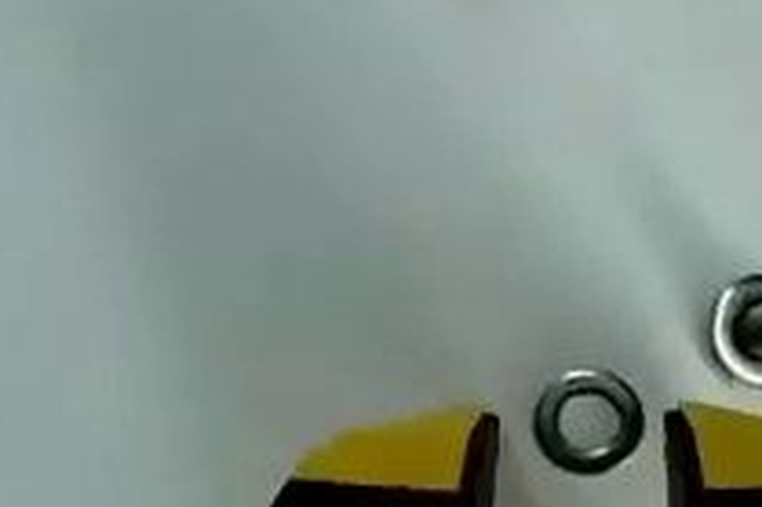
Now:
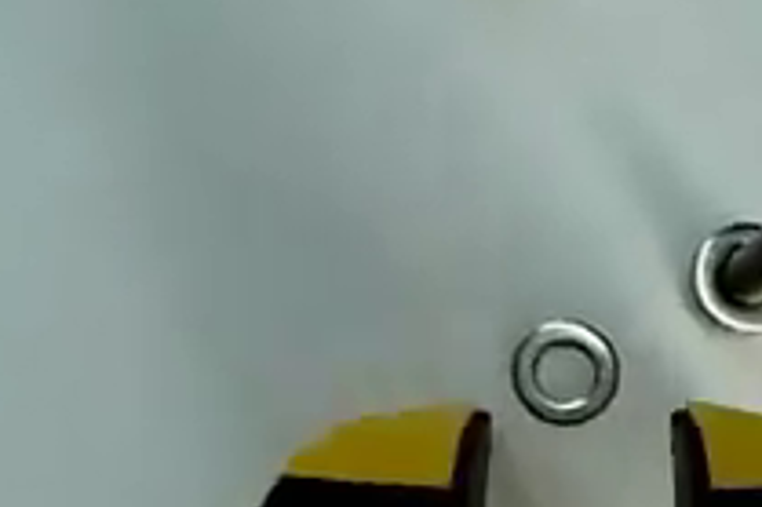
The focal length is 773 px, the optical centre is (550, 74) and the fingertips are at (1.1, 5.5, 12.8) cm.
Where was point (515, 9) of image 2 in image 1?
[518, 33]
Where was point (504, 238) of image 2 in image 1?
[515, 280]
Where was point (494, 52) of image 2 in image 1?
[496, 79]
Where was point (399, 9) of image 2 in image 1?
[398, 30]
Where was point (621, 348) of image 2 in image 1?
[642, 393]
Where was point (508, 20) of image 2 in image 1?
[510, 45]
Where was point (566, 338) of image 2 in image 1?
[588, 385]
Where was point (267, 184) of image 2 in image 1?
[260, 216]
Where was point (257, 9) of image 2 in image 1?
[245, 32]
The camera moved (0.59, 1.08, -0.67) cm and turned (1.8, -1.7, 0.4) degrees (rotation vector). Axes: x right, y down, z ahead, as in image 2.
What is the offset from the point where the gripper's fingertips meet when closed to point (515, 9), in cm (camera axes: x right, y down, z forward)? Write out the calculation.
Match in image 1: (518, 33)
Lens distortion: small
Without the rotation = (518, 33) rotated by (-1.8, 1.7, -0.4) degrees = (541, 57)
Disparity in y = 57 - 9 = 48 px
Pixels from centre = 57 - 74 = -17 px
Depth = (focal length × move down - pixels from centre × move ahead) / disparity = (773 × 1.08 - (-17) × (-0.67)) / 48 = (834.84 - 11.39) / 48 = 823.45 / 48 = 17.2 cm
Right of the camera = (x - centre x) × depth / focal length = (515 - 550) × 17.2 / 773 = -0.8 cm
Down from the camera = (y - centre y) × depth / focal length = (9 - 74) × 17.2 / 773 = -1.4 cm
Offset = (right, down, depth) - fingertips = (-0.8, -1.4, 17.2) - (1.1, 5.5, 12.8) = (-1.9, -6.9, 4.4) cm
If I closed now, would that point be between the fingertips? no
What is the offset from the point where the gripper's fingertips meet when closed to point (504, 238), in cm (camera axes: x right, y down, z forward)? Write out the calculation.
Match in image 1: (515, 280)
Lens distortion: small
Without the rotation = (515, 280) rotated by (-1.8, 1.7, -0.4) degrees = (539, 306)
Disparity in y = 306 - 238 = 68 px
Pixels from centre = 306 - 74 = 232 px
Depth = (focal length × move down - pixels from centre × move ahead) / disparity = (773 × 1.08 - 232 × (-0.67)) / 68 = (834.84 - (-155.44)) / 68 = 990.28 / 68 = 14.6 cm
Right of the camera = (x - centre x) × depth / focal length = (504 - 550) × 14.6 / 773 = -0.9 cm
Down from the camera = (y - centre y) × depth / focal length = (238 - 74) × 14.6 / 773 = 3.1 cm
Offset = (right, down, depth) - fingertips = (-0.9, 3.1, 14.6) - (1.1, 5.5, 12.8) = (-2.0, -2.4, 1.8) cm
If I closed now, would that point be between the fingertips? no
